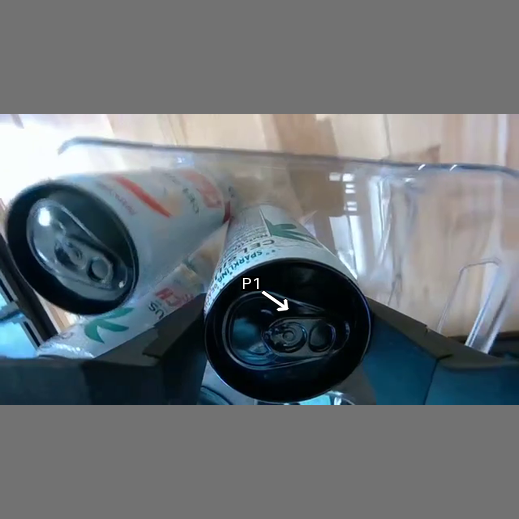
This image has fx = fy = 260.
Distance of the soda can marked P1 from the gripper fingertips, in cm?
About 3.0 cm.
